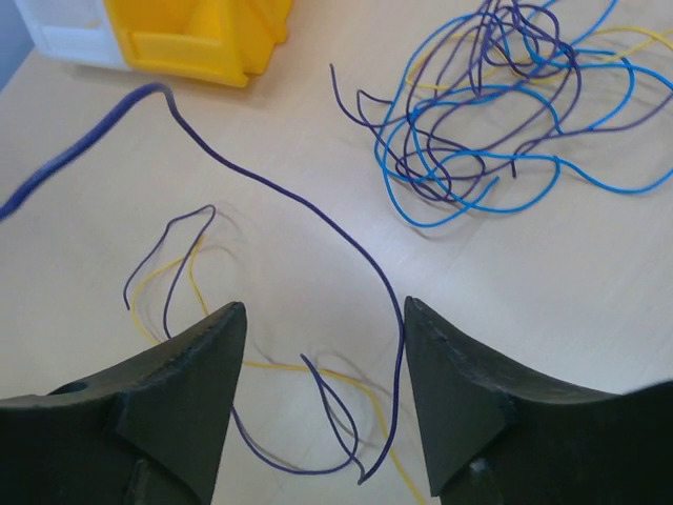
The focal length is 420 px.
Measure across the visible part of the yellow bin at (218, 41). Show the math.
Actual span ≈ 12.0 cm
Edges: (119, 43), (277, 43)
Span in the image = 277 - 119 = 158 px
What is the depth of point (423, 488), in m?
0.210
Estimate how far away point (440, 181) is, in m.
0.231
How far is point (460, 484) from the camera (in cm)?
7.9
